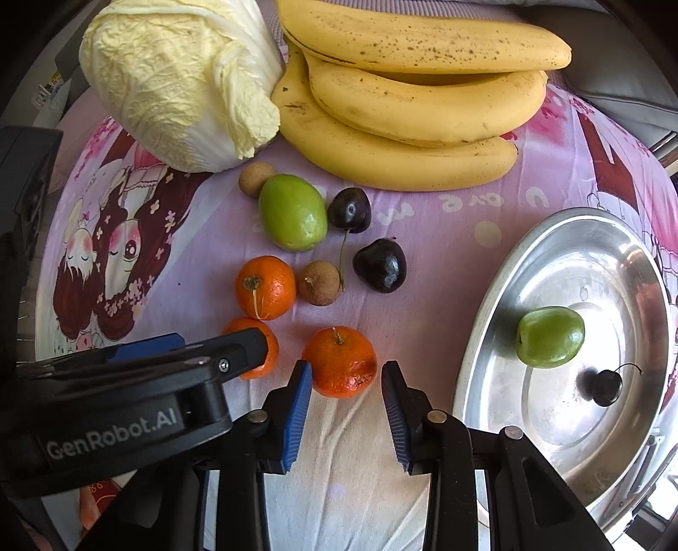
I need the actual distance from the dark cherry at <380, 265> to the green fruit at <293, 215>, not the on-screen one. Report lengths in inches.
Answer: ~2.2 inches.
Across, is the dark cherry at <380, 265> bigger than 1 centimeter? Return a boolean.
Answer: True
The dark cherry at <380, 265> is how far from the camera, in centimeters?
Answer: ~14.0 centimeters.
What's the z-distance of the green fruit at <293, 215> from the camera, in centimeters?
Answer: ~13.9 centimeters.
